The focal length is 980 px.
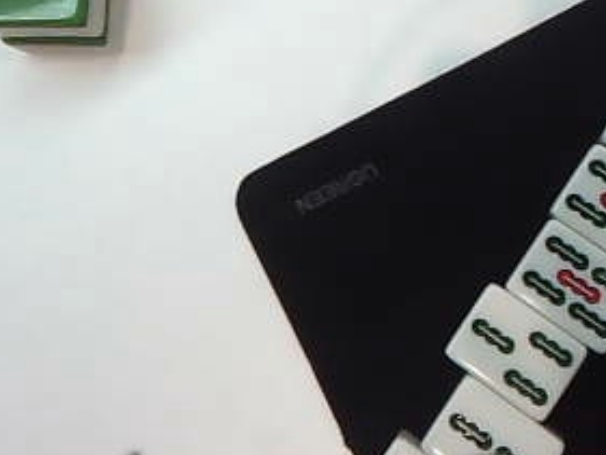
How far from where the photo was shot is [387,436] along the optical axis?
394 millimetres

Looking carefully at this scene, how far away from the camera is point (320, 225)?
403 millimetres

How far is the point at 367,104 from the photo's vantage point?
15.87 inches

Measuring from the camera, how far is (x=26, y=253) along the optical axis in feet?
1.404

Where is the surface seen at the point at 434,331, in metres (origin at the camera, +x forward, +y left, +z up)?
(0.392, -0.052, -0.041)

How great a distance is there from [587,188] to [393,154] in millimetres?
80

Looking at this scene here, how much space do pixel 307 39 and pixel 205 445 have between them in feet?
0.558

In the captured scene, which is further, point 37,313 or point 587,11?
point 37,313

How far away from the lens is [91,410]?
16.51 inches

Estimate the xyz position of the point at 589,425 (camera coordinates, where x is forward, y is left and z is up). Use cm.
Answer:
(37.8, -11.0, -7.6)

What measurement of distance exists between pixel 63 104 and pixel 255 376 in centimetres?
14.2

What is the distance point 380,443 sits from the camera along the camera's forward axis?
0.394m

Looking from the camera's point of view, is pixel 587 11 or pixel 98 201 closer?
pixel 587 11

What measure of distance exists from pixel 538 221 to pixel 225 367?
0.139 m

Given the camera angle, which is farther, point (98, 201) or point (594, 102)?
point (98, 201)

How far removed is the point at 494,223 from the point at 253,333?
0.353ft

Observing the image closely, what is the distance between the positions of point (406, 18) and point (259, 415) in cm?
17.2

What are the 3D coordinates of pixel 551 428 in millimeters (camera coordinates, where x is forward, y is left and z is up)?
(377, -95, -76)

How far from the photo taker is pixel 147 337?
1.366ft

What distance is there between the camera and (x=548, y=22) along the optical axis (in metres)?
0.388

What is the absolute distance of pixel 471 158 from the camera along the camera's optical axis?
1.285 feet
